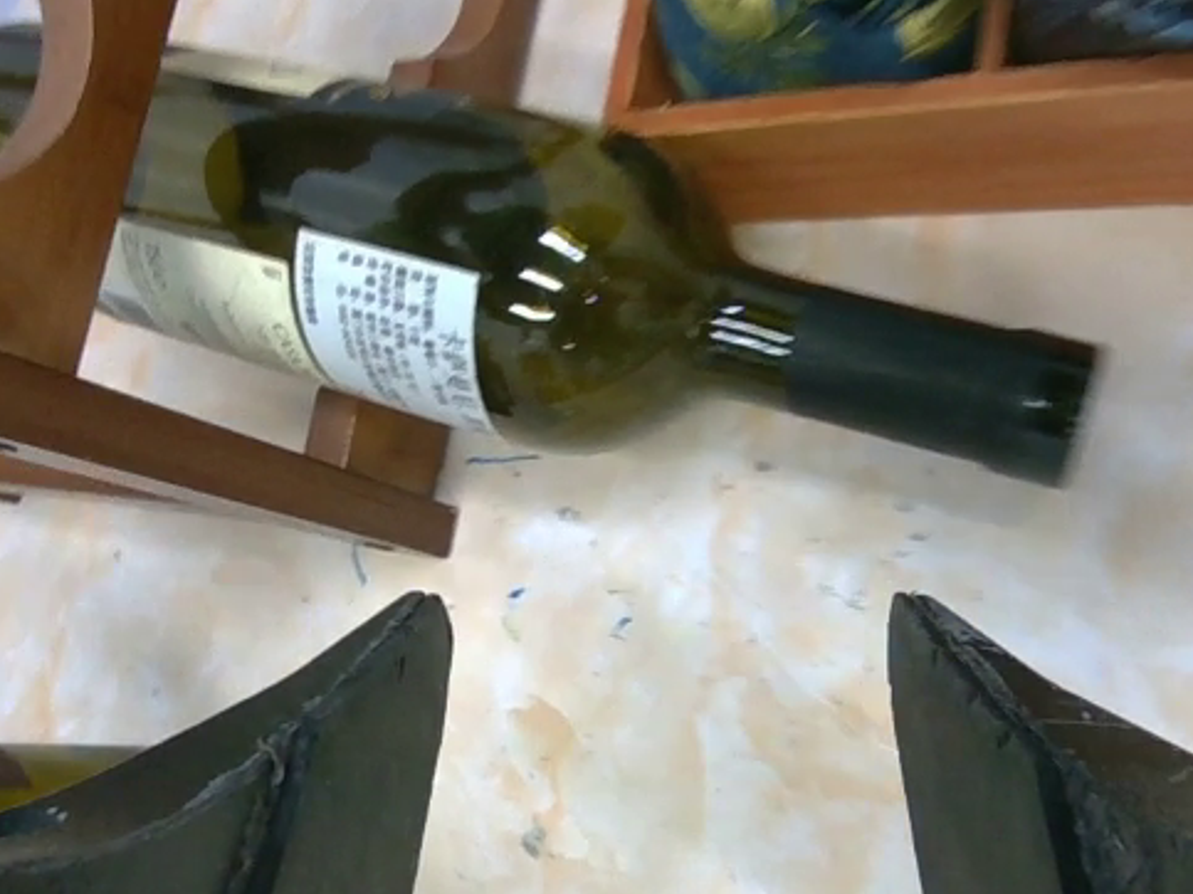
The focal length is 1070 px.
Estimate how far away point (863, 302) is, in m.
0.212
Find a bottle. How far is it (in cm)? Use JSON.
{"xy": [460, 255], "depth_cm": 21.2}
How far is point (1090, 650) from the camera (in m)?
0.221
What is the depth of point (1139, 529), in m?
0.222
